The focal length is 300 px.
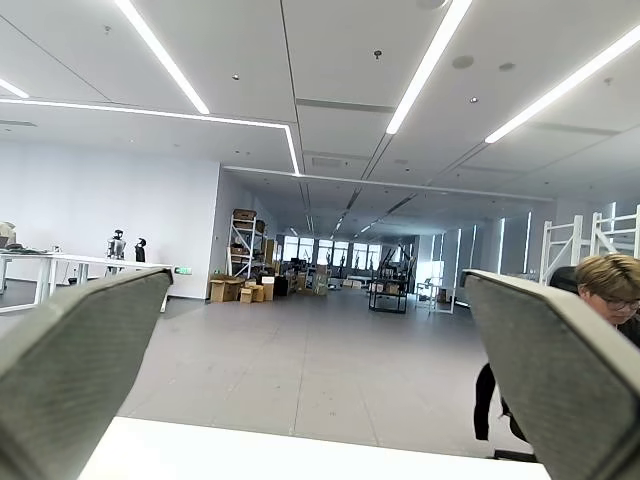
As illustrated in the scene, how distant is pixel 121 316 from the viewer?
0.073 metres

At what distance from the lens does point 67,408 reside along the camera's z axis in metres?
0.058

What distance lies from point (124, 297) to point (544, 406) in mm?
97

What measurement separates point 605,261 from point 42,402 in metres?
1.427

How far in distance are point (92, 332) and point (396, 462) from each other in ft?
1.471

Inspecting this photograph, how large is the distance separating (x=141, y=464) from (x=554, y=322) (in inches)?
18.19

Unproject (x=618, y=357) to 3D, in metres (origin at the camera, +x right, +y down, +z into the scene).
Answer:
(0.050, 0.017, 0.050)

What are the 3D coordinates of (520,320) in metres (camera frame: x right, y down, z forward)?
(0.047, 0.015, 0.070)

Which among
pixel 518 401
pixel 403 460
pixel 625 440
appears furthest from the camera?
pixel 403 460

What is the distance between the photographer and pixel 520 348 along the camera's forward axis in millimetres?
71

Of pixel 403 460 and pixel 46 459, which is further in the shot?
pixel 403 460

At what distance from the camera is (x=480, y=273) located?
86 millimetres

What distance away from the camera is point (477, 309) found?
0.088 m

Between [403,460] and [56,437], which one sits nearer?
[56,437]

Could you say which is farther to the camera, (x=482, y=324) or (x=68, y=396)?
(x=482, y=324)

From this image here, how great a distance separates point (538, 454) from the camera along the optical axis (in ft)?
0.217

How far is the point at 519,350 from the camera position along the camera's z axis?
7.1 cm

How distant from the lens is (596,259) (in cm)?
107.1

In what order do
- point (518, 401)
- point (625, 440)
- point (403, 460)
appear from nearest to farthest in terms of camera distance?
point (625, 440), point (518, 401), point (403, 460)

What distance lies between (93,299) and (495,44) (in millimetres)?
2865

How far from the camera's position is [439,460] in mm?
410

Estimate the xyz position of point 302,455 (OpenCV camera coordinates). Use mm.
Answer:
(-22, 262, 402)

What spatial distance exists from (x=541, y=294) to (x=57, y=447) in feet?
0.329
